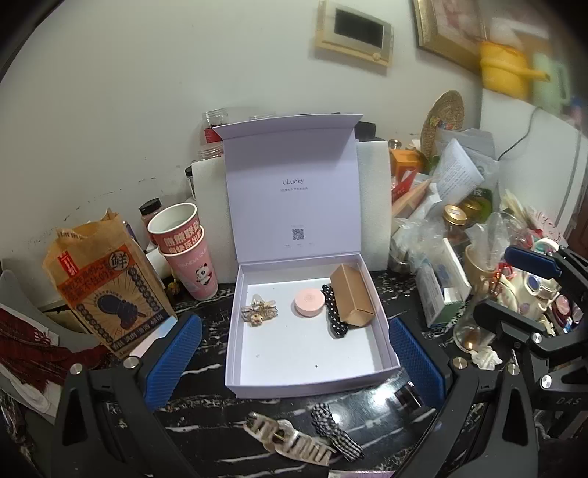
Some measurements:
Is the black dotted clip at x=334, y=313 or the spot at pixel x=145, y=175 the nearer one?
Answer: The black dotted clip at x=334, y=313, it seems.
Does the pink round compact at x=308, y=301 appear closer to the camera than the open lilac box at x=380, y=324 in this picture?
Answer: no
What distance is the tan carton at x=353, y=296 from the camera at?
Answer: Roughly 13.0in.
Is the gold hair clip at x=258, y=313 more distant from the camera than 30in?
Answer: no
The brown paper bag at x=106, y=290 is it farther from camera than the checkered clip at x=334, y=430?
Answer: yes
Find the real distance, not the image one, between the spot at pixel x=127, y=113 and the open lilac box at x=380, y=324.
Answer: The distance is about 27.0in.
